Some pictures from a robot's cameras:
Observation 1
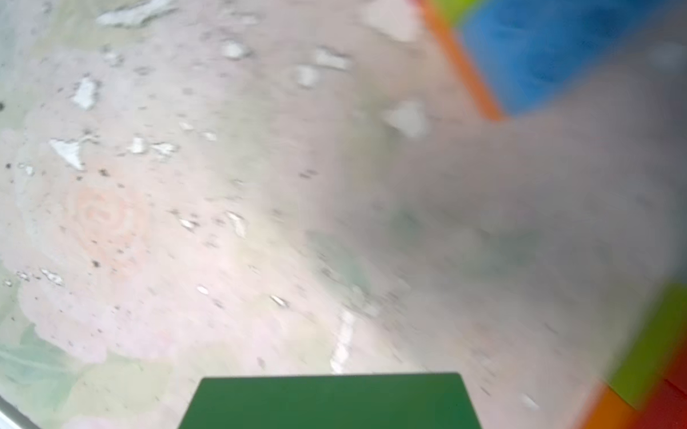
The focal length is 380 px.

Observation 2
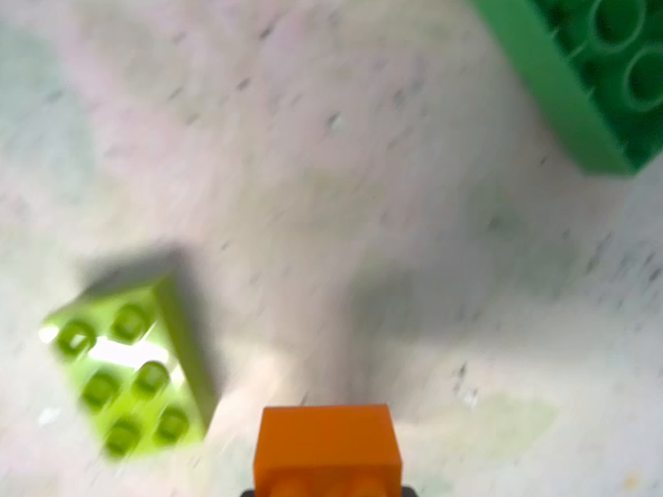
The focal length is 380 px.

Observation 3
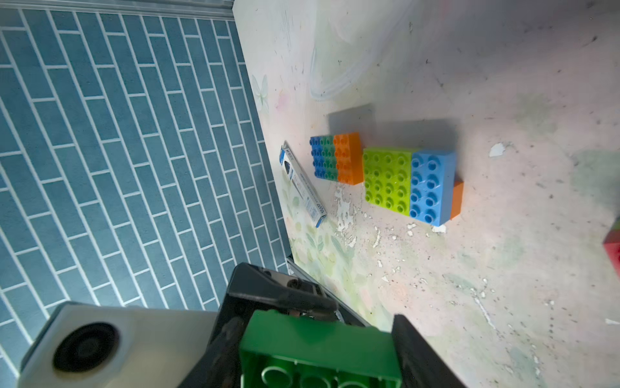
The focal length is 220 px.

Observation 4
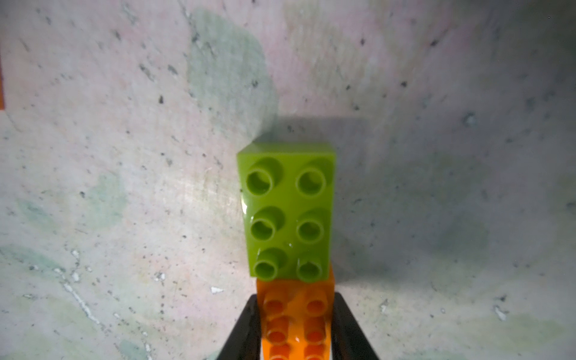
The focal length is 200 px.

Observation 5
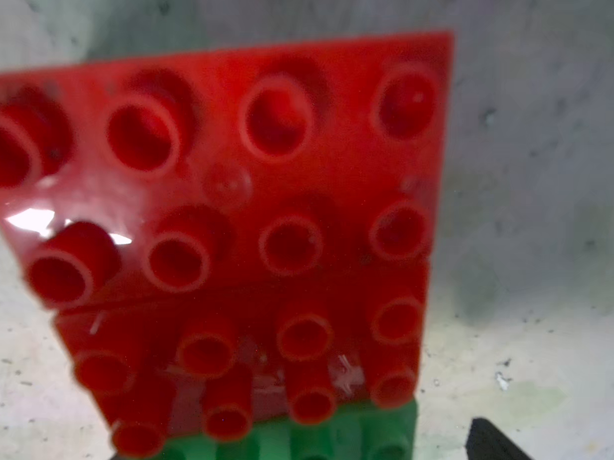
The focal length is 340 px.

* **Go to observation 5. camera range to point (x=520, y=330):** 0.120 metres.
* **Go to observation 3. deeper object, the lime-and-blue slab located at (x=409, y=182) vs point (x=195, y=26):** Point (x=195, y=26).
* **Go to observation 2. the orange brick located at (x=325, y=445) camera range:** 0.078 metres.
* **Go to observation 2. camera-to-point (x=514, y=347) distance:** 0.135 metres.
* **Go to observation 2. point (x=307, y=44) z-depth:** 0.112 metres.
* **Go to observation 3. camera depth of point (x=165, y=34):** 0.556 metres.
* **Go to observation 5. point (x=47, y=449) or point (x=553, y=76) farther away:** Point (x=47, y=449).
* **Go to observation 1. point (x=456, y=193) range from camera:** 0.157 metres.
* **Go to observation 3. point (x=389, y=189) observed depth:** 0.244 metres.
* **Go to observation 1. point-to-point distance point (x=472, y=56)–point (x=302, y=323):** 0.119 metres.
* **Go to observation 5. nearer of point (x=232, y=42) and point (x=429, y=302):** Point (x=232, y=42).
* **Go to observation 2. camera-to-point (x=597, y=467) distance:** 0.147 metres.
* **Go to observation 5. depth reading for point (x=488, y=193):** 0.096 metres.
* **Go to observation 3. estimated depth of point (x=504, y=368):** 0.229 metres.
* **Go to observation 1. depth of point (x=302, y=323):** 0.166 metres.
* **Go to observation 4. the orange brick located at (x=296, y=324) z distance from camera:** 0.083 metres.
